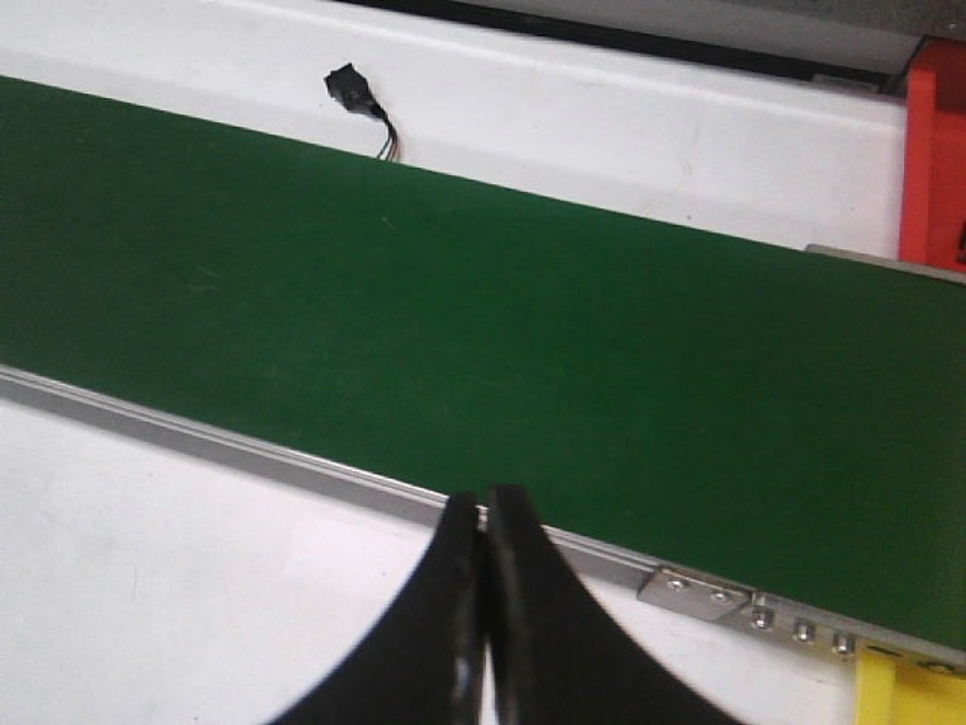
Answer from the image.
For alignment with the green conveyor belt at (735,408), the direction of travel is right.
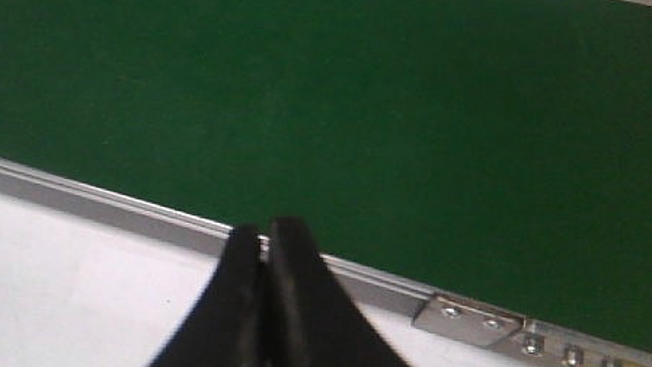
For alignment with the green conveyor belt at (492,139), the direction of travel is right.
